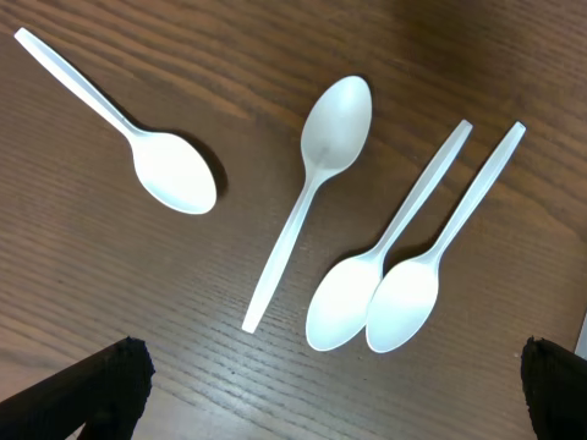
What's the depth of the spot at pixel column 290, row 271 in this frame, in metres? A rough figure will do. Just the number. 0.25
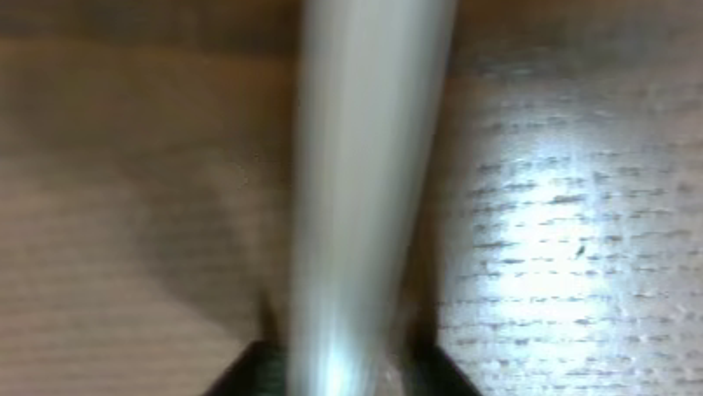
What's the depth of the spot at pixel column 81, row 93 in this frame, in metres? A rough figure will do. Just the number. 0.07
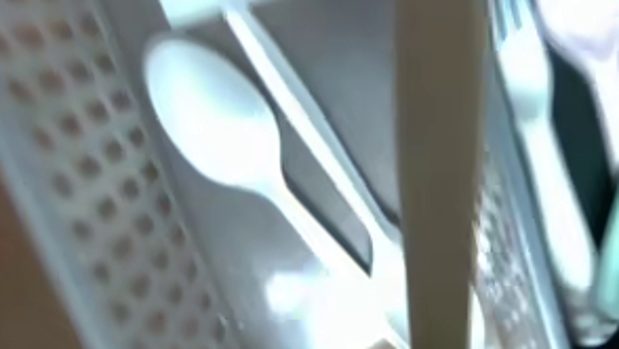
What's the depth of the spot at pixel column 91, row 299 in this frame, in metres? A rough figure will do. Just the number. 0.20
